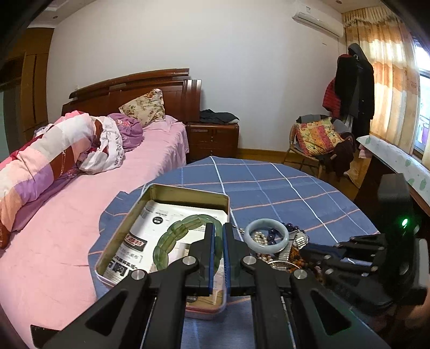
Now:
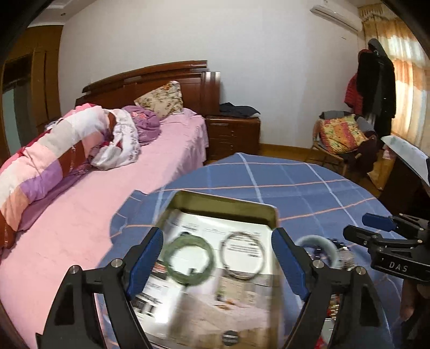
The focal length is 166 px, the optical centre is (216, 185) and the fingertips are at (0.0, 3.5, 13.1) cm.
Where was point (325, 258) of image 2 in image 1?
[279, 238]
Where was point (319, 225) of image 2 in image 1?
[275, 212]
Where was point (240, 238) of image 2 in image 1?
[202, 221]
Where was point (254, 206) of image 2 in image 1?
[212, 195]
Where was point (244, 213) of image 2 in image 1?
[205, 201]
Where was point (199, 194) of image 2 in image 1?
[168, 186]
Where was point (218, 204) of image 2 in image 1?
[184, 194]
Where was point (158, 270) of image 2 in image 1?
[136, 244]
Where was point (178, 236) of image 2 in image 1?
[152, 220]
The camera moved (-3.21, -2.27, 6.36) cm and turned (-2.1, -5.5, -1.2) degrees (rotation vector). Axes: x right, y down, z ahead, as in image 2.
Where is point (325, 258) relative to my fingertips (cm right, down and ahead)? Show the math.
Match in image 1: (279, 238)
Lens distortion: too large to triangulate
Depth ≈ 18.9 cm
Right of the camera ≈ 16.1 cm
Down from the camera ≈ 10.9 cm
From the fingertips = (right, down, depth) - fingertips = (16.1, 10.9, 18.9) - (0.0, 3.5, 13.1) = (16.1, 7.4, 5.8) cm
If I closed now, would that point be between the fingertips? no
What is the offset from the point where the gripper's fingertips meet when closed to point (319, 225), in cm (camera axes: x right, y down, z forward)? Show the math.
Match in image 1: (275, 212)
Lens distortion: too large to triangulate
Depth ≈ 24.6 cm
Right of the camera ≈ 18.1 cm
Down from the camera ≈ 7.0 cm
From the fingertips = (right, down, depth) - fingertips = (18.1, 7.0, 24.6) - (0.0, 3.5, 13.1) = (18.1, 3.5, 11.5) cm
If I closed now, would that point be between the fingertips? no
